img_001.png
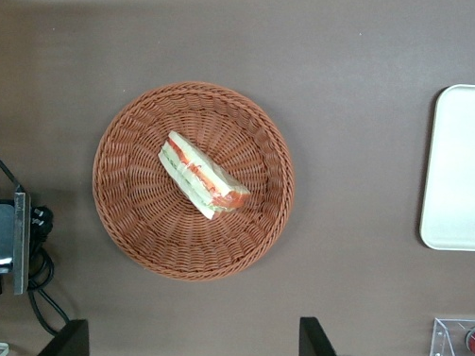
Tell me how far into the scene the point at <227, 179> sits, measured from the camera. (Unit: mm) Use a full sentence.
The depth of the point at <227, 179> is 504 mm.

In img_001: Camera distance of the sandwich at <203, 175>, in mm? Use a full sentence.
The sandwich at <203, 175> appears at a camera distance of 480 mm.

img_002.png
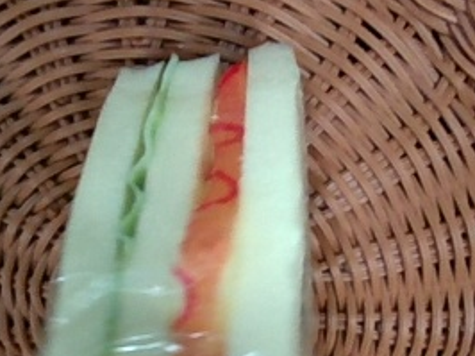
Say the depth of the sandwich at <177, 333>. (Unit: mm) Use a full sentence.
The range from the camera to the sandwich at <177, 333> is 133 mm.

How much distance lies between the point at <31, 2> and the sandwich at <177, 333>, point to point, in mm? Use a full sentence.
The estimated distance from the sandwich at <177, 333> to the point at <31, 2> is 105 mm.

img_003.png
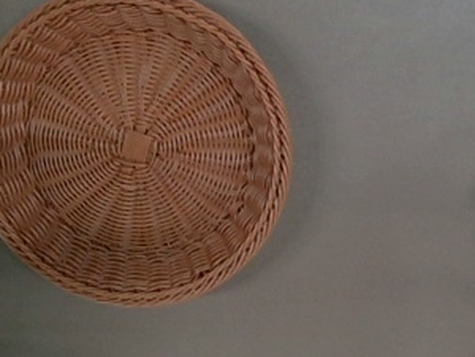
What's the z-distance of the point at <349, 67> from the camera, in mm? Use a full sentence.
The point at <349, 67> lies at roughly 585 mm from the camera.

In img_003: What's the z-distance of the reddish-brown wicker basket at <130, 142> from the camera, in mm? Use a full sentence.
The estimated depth of the reddish-brown wicker basket at <130, 142> from the camera is 597 mm.

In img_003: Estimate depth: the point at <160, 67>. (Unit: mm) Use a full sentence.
Relative to the camera, the point at <160, 67> sits at a depth of 578 mm.

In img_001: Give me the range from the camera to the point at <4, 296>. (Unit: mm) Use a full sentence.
Relative to the camera, the point at <4, 296> sits at a depth of 621 mm.

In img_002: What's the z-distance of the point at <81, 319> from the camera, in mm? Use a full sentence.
Along the camera's viewing axis, the point at <81, 319> is 137 mm out.

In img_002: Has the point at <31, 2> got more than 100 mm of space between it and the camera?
yes

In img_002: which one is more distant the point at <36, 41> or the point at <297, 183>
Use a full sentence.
Between the point at <36, 41> and the point at <297, 183>, the one lying at greater depth is the point at <36, 41>.

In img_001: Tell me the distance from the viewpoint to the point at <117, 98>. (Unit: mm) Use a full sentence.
The distance from the camera to the point at <117, 98> comes out to 567 mm.

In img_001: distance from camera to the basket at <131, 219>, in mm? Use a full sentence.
The estimated depth of the basket at <131, 219> from the camera is 571 mm.

